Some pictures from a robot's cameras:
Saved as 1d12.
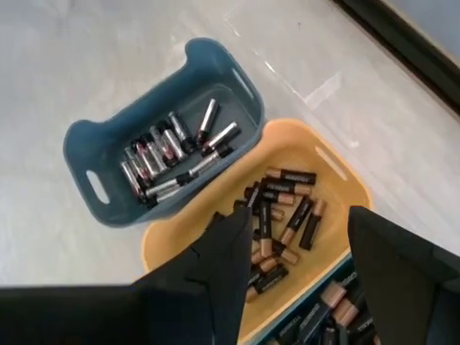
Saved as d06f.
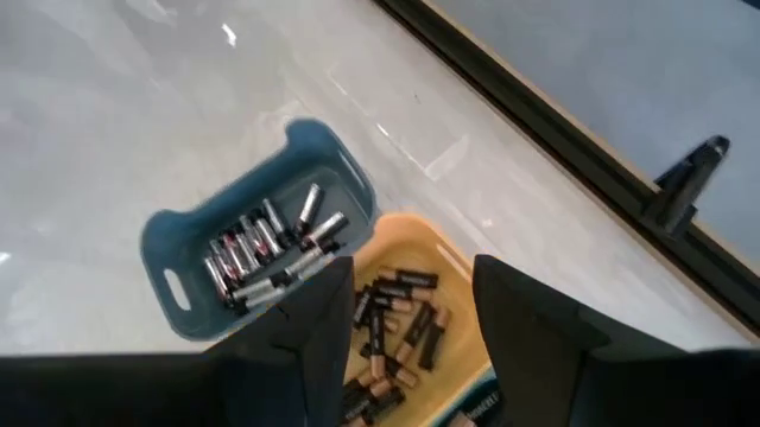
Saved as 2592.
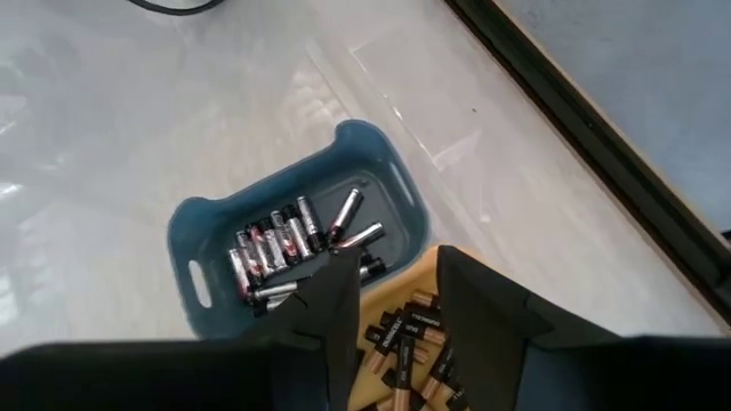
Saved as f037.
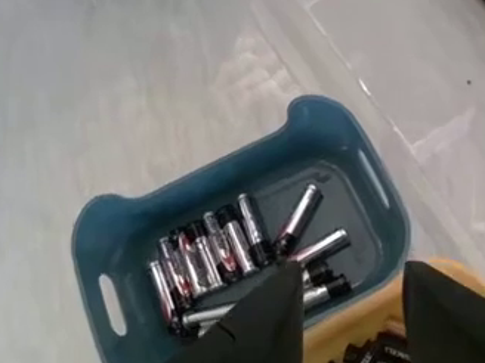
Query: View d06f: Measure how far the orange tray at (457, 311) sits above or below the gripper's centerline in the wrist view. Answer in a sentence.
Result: In the end effector's frame, the orange tray at (457, 311)'s up/down displacement from the approach line is 0.101 metres down.
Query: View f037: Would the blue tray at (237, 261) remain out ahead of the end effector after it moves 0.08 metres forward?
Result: Yes
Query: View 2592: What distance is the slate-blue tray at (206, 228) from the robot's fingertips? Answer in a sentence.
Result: The separation between the fingertips and the slate-blue tray at (206, 228) measures 0.202 metres.
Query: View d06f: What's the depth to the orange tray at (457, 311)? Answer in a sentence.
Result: The orange tray at (457, 311) appears at a camera distance of 0.265 metres.
